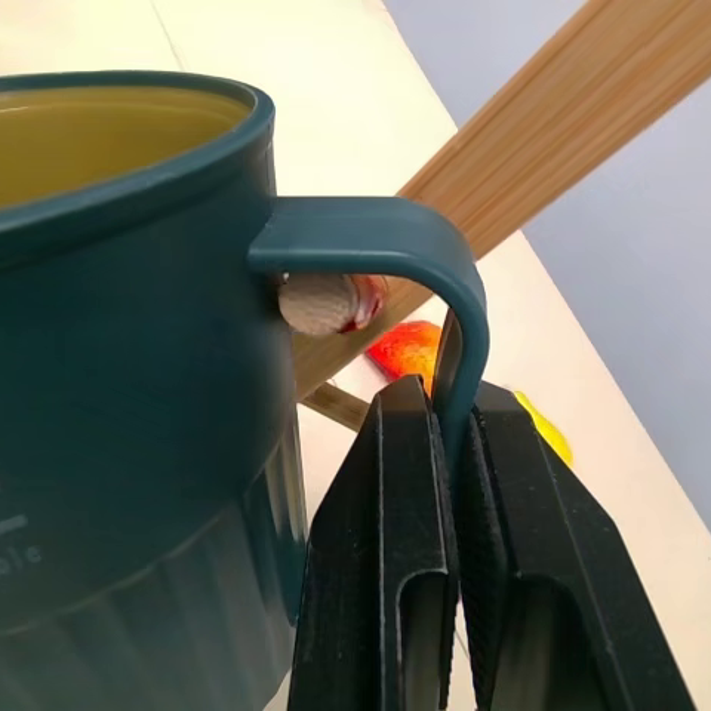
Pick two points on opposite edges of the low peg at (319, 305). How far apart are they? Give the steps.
Physical size ≈ 1.4 cm
Edges: (279, 305), (381, 305)
Size in pixels = 381 - 279 = 102 px
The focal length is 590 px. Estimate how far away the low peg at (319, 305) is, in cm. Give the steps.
Distance = focal length · physical size / size in pixels = 590 · 1.4 / 102 = 8.1 cm
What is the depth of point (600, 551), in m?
0.06
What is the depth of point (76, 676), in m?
0.08
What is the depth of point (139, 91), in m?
0.11
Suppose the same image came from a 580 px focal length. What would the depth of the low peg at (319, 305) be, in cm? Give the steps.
Distance = focal length · physical size / size in pixels = 580 · 1.4 / 102 = 8.0 cm
